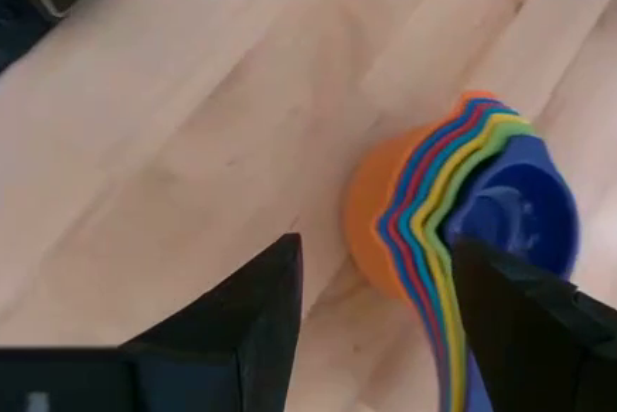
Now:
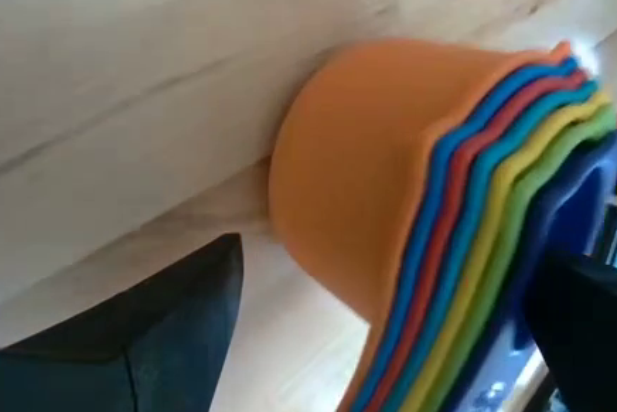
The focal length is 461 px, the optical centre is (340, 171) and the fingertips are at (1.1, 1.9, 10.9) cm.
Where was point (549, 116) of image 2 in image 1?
[446, 163]
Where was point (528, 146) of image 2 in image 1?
[430, 195]
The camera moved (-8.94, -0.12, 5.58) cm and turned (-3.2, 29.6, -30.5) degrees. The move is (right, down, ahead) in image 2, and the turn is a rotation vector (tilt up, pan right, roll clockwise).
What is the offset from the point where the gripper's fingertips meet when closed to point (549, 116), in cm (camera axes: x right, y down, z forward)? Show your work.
Same point in image 1: (446, 163)
Lens distortion: small
With the camera's turn undone = (446, 163) rotated by (3.2, -29.6, 30.5) degrees = (210, 129)
Shift in x = 210 − 549 = -339 px
Pixels from centre = 210 − 340 = -130 px
Depth = (focal length × move right − pixels from centre × move ahead) / shift = (461 × (-8.94) − (-130) × 5.58) / (-339) = (-4121.34 − (-725.4)) / (-339) = -3395.94 / (-339) = 10.0 cm
Right of the camera = (x − centre x) × depth / focal length = (549 − 340) × 10.0 / 461 = 4.5 cm
Down from the camera = (y − centre y) × depth / focal length = (116 − 171) × 10.0 / 461 = -1.2 cm
From the fingertips = (right, down, depth) − fingertips = (4.5, -1.2, 10.0) − (1.1, 1.9, 10.9) = (3.4, -3.1, -0.9) cm
Between the fingers? no
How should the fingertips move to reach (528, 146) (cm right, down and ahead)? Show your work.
Same point in image 1: (430, 195)
Lens distortion: small
With the camera's turn undone = (430, 195) rotated by (3.2, -29.6, 30.5) degrees = (178, 149)
Shift in x = 178 − 528 = -350 px
Pixels from centre = 178 − 340 = -162 px
Depth = (focal length × move right − pixels from centre × move ahead) / shift = (461 × (-8.94) − (-162) × 5.58) / (-350) = (-4121.34 − (-903.96)) / (-350) = -3217.38 / (-350) = 9.2 cm
Right of the camera = (x − centre x) × depth / focal length = (528 − 340) × 9.2 / 461 = 3.8 cm
Down from the camera = (y − centre y) × depth / focal length = (146 − 171) × 9.2 / 461 = -0.5 cm
From the fingertips = (right, down, depth) − fingertips = (3.8, -0.5, 9.2) − (1.1, 1.9, 10.9) = (2.7, -2.4, -1.7) cm
Between the fingers? no
